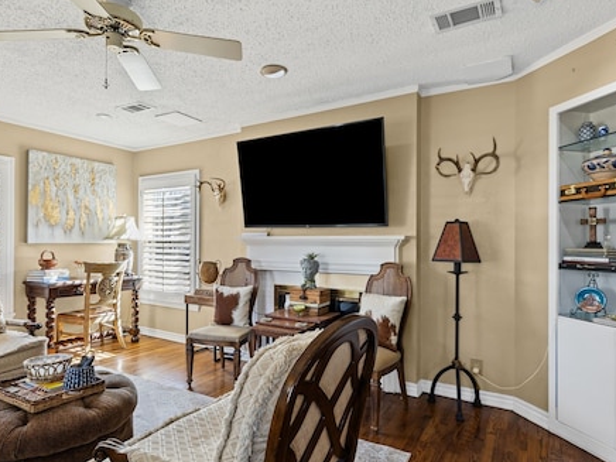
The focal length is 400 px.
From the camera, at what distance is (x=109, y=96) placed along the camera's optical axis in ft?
12.4

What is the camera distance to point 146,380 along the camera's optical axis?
3782 mm

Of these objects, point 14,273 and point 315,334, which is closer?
point 315,334

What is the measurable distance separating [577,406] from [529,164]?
1.76 meters

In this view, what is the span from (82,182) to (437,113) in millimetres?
4338

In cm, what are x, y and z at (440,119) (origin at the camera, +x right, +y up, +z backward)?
(117, 98, -363)

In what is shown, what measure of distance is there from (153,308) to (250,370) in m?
4.83

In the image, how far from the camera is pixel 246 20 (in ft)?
8.25

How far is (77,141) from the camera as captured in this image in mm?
5136

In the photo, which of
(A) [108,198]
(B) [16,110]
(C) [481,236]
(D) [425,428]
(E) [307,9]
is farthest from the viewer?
(A) [108,198]

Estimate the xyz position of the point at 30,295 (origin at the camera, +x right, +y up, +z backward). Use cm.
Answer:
(-315, -74, -444)

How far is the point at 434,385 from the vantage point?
11.2 feet

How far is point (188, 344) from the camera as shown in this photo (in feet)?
12.1

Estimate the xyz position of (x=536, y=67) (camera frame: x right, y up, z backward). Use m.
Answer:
(1.74, 1.25, -3.16)

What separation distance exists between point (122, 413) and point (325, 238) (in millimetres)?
2379

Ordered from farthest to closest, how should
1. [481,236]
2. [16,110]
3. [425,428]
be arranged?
[16,110] → [481,236] → [425,428]

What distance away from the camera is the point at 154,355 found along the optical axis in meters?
4.65

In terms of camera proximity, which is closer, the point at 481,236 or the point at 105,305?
the point at 481,236

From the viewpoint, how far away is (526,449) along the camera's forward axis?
2.62 m

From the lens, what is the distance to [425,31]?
2672 mm

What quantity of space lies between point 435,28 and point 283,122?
204 centimetres

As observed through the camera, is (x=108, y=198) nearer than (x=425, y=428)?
No

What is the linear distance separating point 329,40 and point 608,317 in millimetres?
2591
